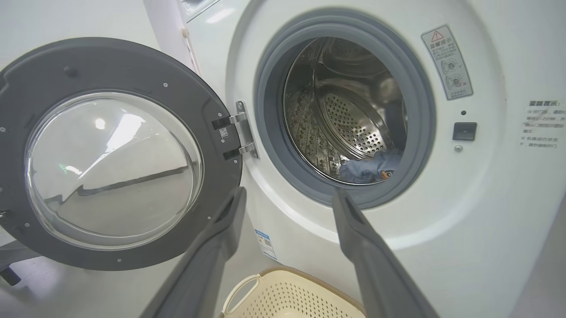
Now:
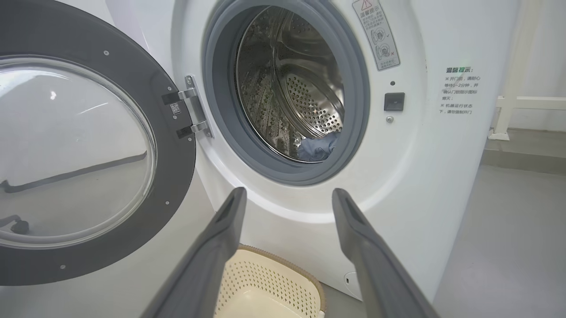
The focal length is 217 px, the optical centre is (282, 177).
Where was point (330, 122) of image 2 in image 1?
[370, 140]
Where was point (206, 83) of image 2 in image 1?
[257, 107]
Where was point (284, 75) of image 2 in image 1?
[323, 95]
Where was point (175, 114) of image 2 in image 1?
[223, 138]
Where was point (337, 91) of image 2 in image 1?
[379, 110]
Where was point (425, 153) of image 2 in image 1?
[501, 185]
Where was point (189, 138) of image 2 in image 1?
[235, 160]
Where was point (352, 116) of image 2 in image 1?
[415, 144]
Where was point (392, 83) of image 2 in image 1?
[463, 112]
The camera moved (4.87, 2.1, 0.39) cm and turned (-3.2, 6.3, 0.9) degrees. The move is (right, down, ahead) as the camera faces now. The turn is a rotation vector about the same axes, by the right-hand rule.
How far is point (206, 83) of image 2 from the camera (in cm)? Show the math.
Same point in image 1: (257, 107)
Lens distortion: small
With the camera's turn undone = (257, 107) rotated by (3.2, -6.3, -0.9) degrees = (230, 92)
Parallax in x = 230 − 206 = 24 px
Pixels from centre = 230 − 282 = -52 px
Depth = (focal length × move right − pixels from centre × move ahead) / parallax = (217 × 4.87 − (-52) × 0.39) / 24 = (1056.79 − (-20.28)) / 24 = 1077.07 / 24 = 44.9 cm
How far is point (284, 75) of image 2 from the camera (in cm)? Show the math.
Same point in image 1: (323, 95)
Lens distortion: small
With the camera's turn undone = (323, 95) rotated by (3.2, -6.3, -0.9) degrees = (298, 82)
Parallax in x = 298 − 284 = 14 px
Pixels from centre = 298 − 282 = 16 px
Depth = (focal length × move right − pixels from centre × move ahead) / parallax = (217 × 4.87 − 16 × 0.39) / 14 = (1056.79 − 6.24) / 14 = 1050.55 / 14 = 75.0 cm
